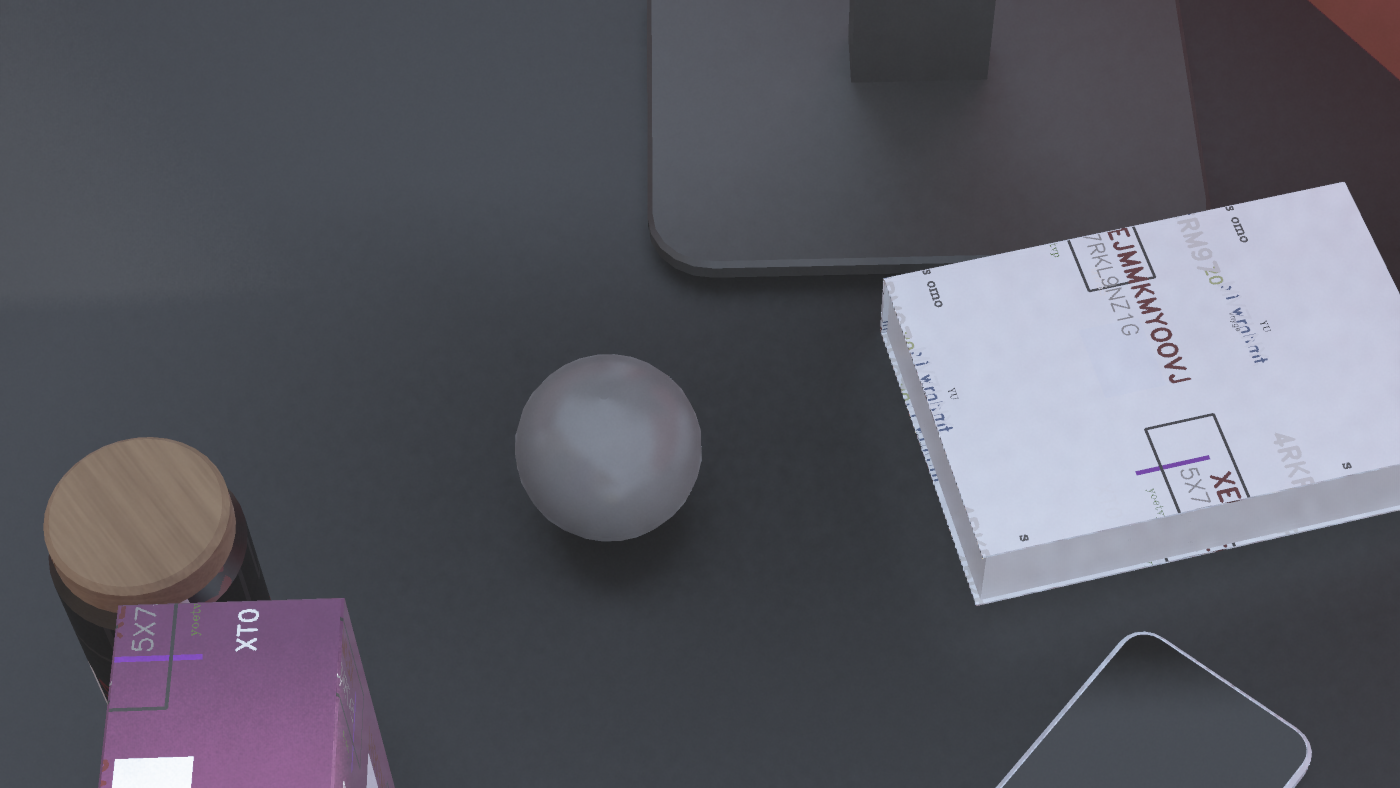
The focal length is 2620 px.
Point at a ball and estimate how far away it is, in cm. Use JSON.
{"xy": [608, 447], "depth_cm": 90.3}
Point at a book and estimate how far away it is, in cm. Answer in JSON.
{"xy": [1153, 389], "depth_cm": 94.5}
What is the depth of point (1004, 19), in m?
1.078
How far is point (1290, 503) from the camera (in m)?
0.933
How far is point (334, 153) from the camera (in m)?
1.058
